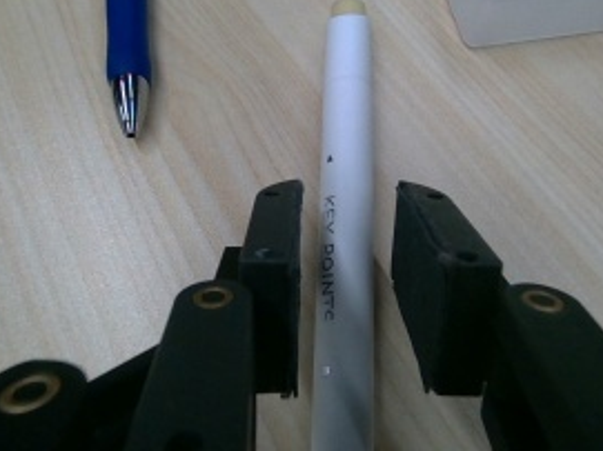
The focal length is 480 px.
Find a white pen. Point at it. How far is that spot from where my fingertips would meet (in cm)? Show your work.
Where the fingertips would meet: at (337, 221), depth ~ 11.2 cm
White pen: at (341, 427), depth ~ 8.1 cm
Ahead = object depth - fingertip depth = 8.1 - 11.2 = -3.1 cm
Right of the fingertips ~ -0.2 cm
Down from the fingertips ~ 3.3 cm
Total distance = sqrt(ahead**2 + right**2 + down**2) = sqrt((-3.1)**2 + (-0.2)**2 + 3.3**2) = 4.5 cm
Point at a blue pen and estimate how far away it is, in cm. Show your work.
Pixel: (127, 34)
Edges: (108, 28), (146, 27)
Apparent span = sqrt((146 - 108)**2 + (28 - 27)**2) = 38 px
Real span ~ 1.0 cm
Distance from the camera = focal length * real span / apparent span = 480 * 1.0 / 38 = 12.6 cm
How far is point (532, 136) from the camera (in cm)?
12.9
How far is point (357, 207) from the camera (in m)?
0.095
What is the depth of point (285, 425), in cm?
9.3
